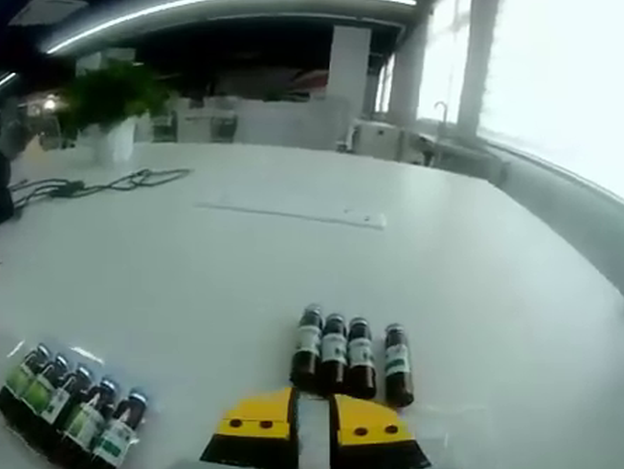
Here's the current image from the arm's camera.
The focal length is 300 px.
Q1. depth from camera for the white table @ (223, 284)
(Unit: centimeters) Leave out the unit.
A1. 26.9

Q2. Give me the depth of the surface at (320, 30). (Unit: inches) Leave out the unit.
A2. 153.2

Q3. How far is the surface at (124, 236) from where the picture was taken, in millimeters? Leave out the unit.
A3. 337

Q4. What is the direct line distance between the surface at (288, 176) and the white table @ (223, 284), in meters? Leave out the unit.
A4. 0.406

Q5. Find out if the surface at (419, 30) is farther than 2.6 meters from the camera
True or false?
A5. true

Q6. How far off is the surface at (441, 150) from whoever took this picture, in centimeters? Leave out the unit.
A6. 172.5

